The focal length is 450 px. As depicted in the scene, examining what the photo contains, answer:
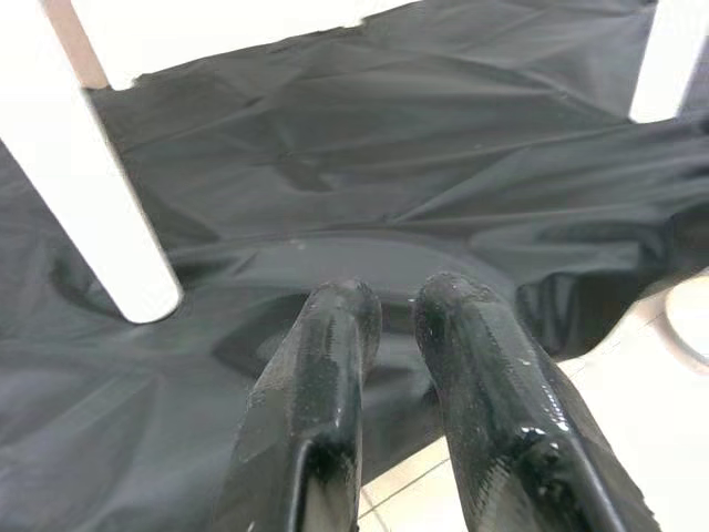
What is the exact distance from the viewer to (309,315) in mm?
76

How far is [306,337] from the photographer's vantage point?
70 mm

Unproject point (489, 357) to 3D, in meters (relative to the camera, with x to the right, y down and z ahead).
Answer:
(0.019, 0.014, 0.066)

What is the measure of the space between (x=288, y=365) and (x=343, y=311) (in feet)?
0.040

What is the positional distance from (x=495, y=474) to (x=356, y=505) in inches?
0.79

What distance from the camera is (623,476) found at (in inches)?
2.23

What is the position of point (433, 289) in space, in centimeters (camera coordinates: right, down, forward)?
(1.4, 0.5, 8.6)

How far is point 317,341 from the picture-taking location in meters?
0.068

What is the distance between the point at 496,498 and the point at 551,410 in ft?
0.044

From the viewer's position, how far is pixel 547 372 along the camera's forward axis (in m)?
0.062

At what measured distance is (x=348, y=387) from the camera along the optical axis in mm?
62

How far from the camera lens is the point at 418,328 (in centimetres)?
9.1

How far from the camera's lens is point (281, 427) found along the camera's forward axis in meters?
0.059

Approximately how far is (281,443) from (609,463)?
0.136 ft

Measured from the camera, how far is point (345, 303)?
0.075 metres

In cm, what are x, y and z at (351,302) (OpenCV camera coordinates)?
(-0.1, 0.6, 7.6)
